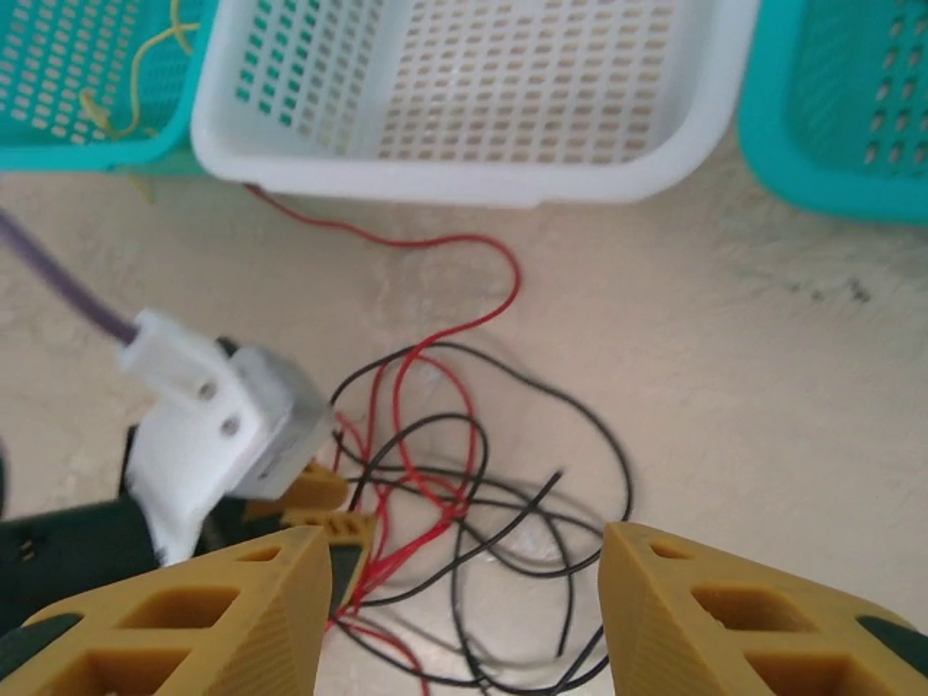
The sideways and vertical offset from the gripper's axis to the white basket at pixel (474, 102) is 0.4cm to the right and 4.8cm up.
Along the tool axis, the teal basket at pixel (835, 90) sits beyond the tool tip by 20.9cm.
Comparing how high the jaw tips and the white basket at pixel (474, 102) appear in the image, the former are lower.
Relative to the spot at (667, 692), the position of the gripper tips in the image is higher.
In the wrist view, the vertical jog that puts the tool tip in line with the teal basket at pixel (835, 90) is 6.0cm up.
